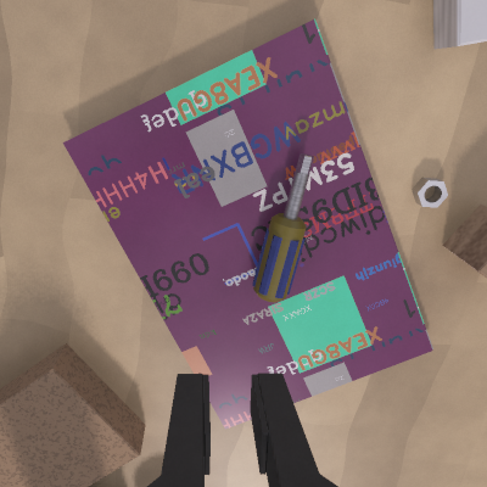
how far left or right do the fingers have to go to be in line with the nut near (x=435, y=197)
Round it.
Right: 13 cm
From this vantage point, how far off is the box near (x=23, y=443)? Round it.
About 29 cm
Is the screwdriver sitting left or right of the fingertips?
Right
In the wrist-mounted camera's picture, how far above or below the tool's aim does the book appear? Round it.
Up: 2 cm
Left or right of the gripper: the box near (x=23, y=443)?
Left
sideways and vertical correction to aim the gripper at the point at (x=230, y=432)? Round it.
Right: 1 cm, then down: 15 cm
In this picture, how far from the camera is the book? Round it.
About 26 cm
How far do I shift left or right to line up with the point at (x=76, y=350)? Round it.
Left: 9 cm
